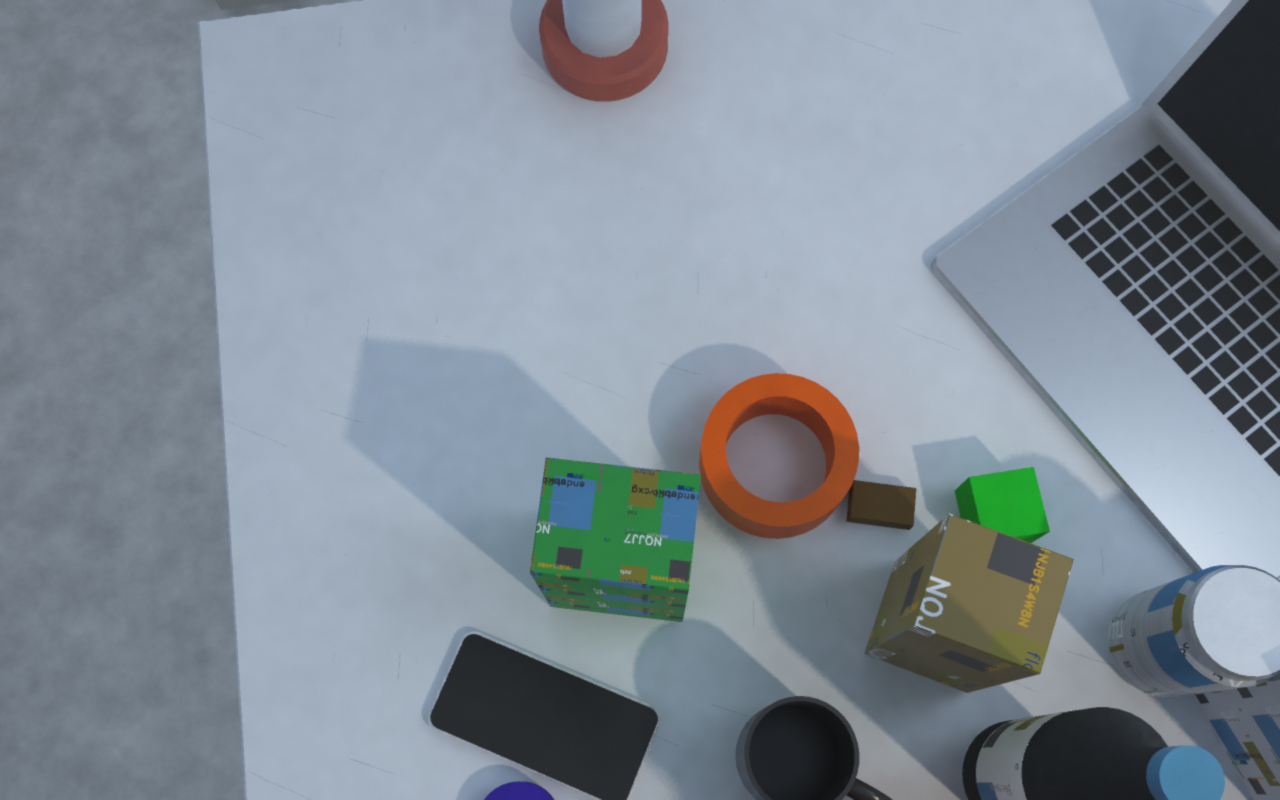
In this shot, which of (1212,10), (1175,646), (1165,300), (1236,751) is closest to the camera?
(1175,646)

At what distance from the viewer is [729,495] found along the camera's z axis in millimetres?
904

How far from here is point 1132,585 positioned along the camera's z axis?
932 millimetres

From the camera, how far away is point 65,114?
2068mm

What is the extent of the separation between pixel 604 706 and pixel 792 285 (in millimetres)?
342

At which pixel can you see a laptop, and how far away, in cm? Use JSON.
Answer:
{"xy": [1159, 294], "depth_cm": 97.8}

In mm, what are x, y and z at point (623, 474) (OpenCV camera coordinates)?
(-10, 45, 787)

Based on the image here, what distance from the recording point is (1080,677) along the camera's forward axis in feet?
3.002

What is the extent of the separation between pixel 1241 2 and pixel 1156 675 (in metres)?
0.467

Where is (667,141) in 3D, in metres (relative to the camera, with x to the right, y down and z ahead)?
(0.022, -0.203, 1.031)

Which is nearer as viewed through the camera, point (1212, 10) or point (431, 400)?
point (431, 400)

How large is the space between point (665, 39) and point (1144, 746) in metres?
0.624

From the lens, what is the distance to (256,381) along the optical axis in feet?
3.215

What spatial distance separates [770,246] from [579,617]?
1.038 feet

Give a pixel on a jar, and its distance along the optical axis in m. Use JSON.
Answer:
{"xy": [1200, 633], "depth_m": 0.782}

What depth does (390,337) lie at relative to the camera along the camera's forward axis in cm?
98.8

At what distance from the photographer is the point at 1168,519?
93.3 centimetres

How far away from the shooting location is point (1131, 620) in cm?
87.6

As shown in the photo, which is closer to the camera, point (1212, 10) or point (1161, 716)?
point (1161, 716)
